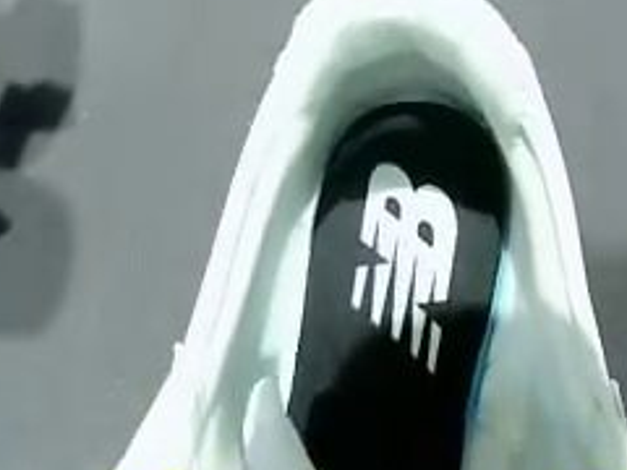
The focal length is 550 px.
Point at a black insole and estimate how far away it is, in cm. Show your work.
Location: (414, 199)
Edges: (304, 321), (483, 340)
Size in the image = √((483 − 304)² + (340 − 321)²) = 180 px
Physical size ≈ 5.5 cm
Distance from the camera = focal length × physical size / size in the image = 550 × 5.5 / 180 = 16.8 cm
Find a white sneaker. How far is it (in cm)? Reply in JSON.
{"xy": [393, 343], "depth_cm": 16.8}
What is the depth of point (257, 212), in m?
0.13
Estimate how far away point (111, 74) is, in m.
0.22
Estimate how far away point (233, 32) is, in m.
0.21
